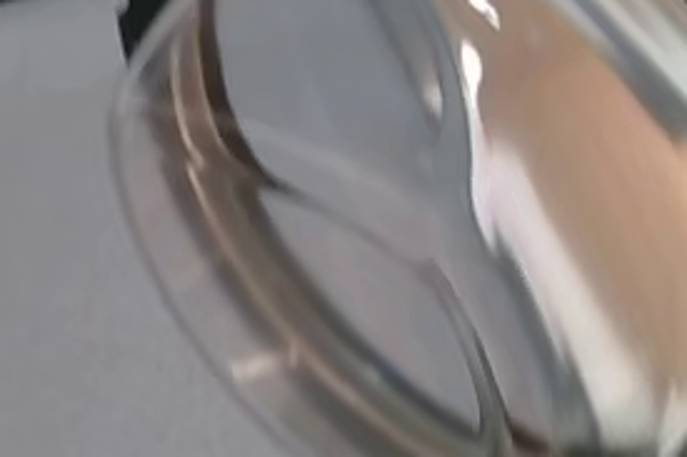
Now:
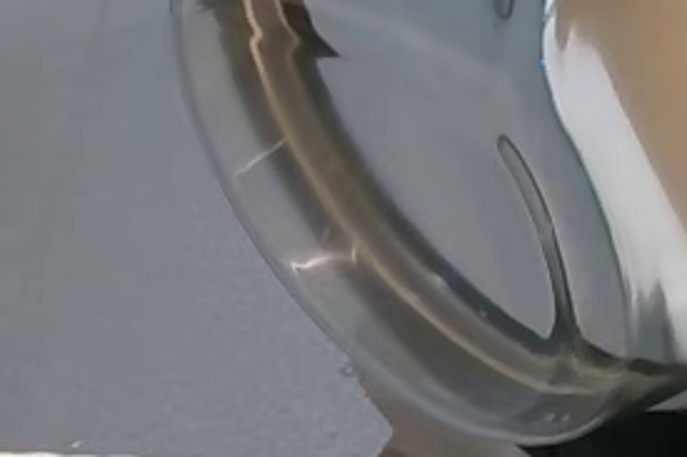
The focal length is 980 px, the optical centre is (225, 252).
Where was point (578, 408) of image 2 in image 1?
out of view
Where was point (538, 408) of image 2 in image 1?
out of view
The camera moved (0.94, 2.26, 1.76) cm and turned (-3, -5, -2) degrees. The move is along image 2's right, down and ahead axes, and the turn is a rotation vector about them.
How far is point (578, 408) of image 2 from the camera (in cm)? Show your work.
Match in image 1: out of view, so can't triangulate
Depth by eye ≈ 32.3 cm
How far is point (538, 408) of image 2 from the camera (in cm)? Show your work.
Match in image 1: out of view, so can't triangulate
Depth by eye ≈ 34.1 cm
